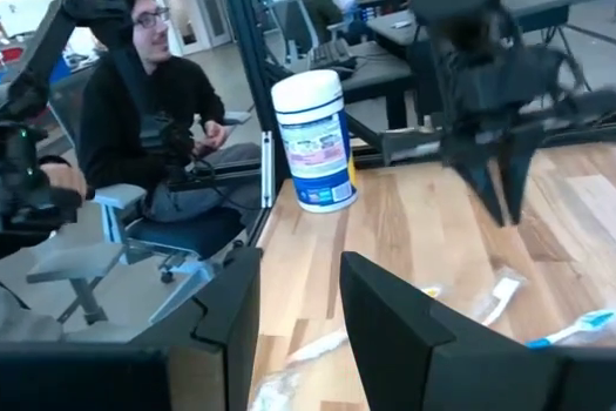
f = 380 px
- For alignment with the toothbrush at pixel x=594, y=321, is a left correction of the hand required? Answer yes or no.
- no
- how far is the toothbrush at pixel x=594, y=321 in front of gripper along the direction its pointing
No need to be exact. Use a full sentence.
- The toothbrush at pixel x=594, y=321 lies ahead of the gripper tips, along the gripper axis, by 19 cm.
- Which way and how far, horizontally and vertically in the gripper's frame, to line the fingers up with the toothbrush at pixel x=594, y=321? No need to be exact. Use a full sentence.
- In the end effector's frame, pointing the fingers straight at the toothbrush at pixel x=594, y=321 calls for a shift of 29 cm right and 17 cm down.
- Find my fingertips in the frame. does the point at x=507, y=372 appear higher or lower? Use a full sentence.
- The point at x=507, y=372 is lower in the frame.
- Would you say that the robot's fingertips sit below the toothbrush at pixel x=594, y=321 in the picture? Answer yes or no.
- No.
